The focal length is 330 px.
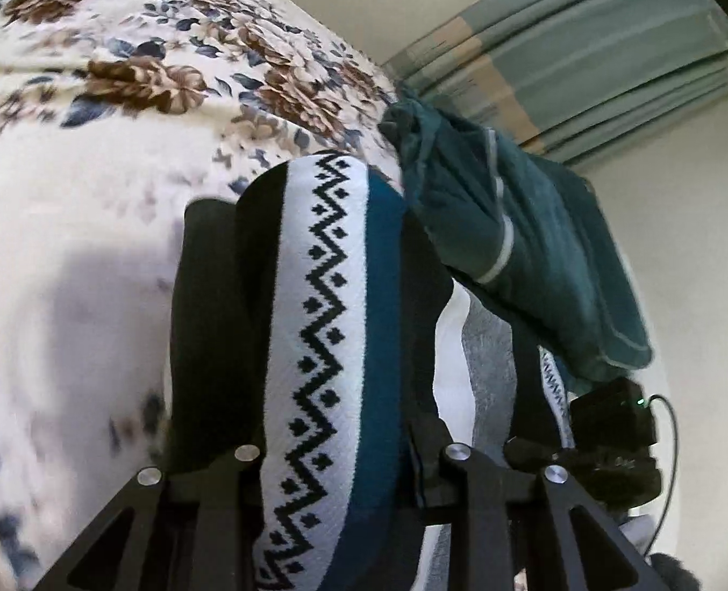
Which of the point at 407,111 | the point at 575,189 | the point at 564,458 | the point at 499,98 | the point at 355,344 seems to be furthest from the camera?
the point at 499,98

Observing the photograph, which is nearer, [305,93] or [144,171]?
[144,171]

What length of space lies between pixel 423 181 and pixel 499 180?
0.404 ft

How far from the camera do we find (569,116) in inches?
36.37

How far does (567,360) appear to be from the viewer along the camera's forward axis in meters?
0.574

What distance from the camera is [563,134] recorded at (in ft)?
3.254

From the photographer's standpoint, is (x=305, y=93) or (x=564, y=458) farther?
(x=305, y=93)

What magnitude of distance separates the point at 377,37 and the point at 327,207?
3.476ft

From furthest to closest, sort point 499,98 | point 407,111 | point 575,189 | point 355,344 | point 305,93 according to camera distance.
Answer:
point 499,98 > point 575,189 > point 407,111 > point 305,93 > point 355,344

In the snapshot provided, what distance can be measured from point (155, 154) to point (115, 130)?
0.047 m

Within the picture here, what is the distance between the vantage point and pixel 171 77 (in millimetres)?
249

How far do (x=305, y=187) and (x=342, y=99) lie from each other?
1.655 ft

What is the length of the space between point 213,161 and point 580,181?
3.271 ft

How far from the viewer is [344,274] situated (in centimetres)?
8.0

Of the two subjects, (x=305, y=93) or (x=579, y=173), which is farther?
(x=579, y=173)

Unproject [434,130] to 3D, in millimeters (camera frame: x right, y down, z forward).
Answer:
(134, -309, 555)

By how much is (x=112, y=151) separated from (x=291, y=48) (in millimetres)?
408

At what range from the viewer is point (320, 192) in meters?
0.089

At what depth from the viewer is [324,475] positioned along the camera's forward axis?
0.209 feet

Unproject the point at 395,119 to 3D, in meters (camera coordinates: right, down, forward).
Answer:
(0.064, -0.348, 0.581)

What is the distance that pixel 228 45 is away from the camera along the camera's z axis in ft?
1.078

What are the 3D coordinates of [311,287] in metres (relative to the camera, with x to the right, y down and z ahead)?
(-0.013, -0.002, 0.079)

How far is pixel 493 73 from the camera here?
849 millimetres
